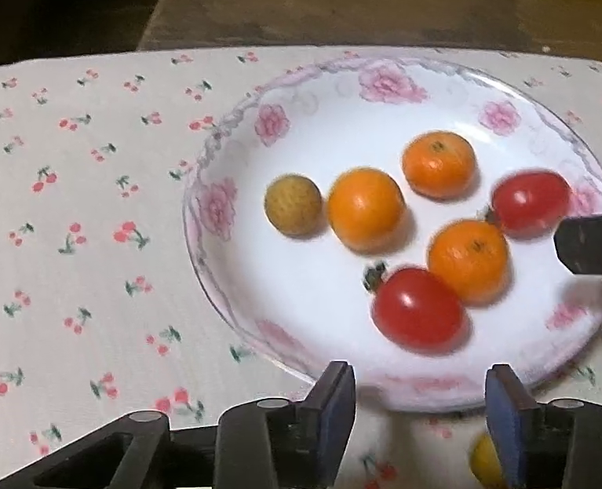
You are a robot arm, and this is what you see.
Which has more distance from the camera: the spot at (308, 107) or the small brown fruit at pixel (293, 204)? the spot at (308, 107)
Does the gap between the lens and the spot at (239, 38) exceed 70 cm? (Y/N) N
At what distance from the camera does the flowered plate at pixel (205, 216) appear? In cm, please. 24.3 cm
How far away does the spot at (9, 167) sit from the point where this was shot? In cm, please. 30.4 cm
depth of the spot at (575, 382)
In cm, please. 22.3 cm
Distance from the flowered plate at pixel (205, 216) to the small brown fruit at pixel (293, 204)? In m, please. 0.038 m
